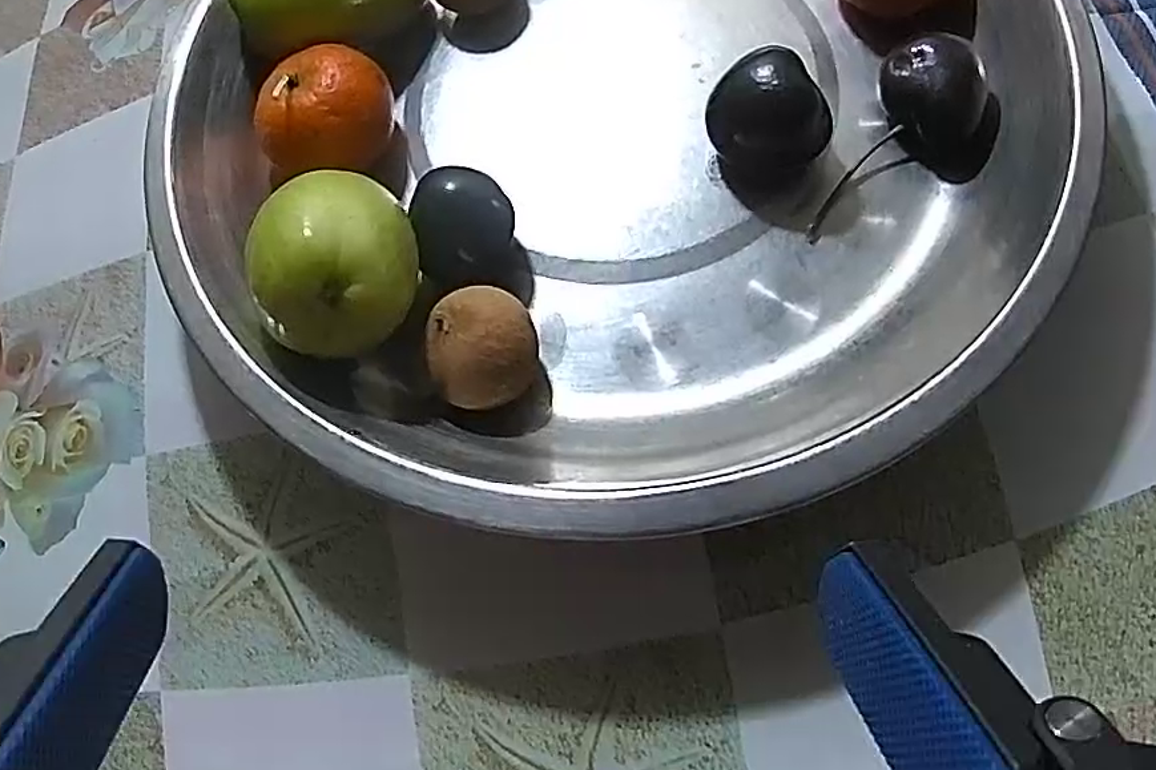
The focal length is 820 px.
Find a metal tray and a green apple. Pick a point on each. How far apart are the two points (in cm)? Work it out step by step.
Metal tray: pixel (758, 390), depth ≈ 16.9 cm
Green apple: pixel (331, 263), depth ≈ 15.7 cm
Difference in the image plane ≈ 9.3 cm
Depth difference = 16.9 - 15.7 = 1.2 cm
Straight-line distance = sqrt(difference in the image plane^2 + depth difference^2) = sqrt(9.3^2 + 1.2^2) = 9.4 cm
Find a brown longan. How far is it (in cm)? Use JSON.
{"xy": [480, 346], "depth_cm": 16.7}
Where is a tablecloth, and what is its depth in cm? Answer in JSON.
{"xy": [597, 750], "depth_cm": 15.0}
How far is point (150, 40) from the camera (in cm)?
26.5
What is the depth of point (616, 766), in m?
0.15
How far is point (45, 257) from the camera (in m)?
0.24
